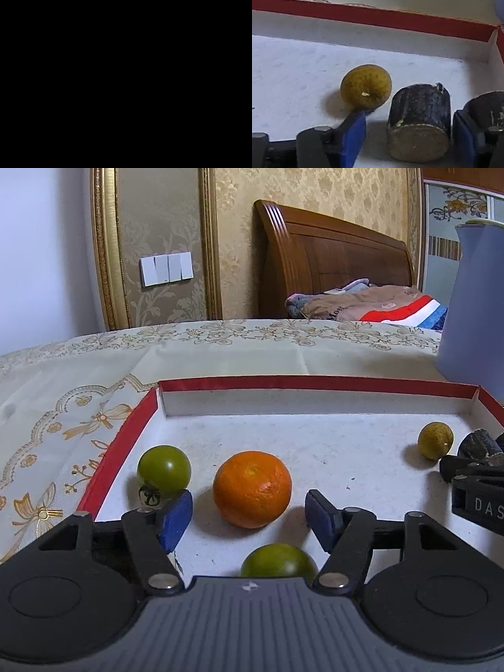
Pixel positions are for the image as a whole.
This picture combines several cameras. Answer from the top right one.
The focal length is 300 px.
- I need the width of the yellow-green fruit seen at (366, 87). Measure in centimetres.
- Roughly 3.1cm.
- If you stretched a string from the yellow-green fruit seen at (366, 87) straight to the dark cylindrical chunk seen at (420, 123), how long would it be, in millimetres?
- 44mm or so.
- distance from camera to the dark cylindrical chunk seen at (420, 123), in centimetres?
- 13.9cm from the camera.
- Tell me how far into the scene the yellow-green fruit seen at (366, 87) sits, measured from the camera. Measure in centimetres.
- About 16.9cm.
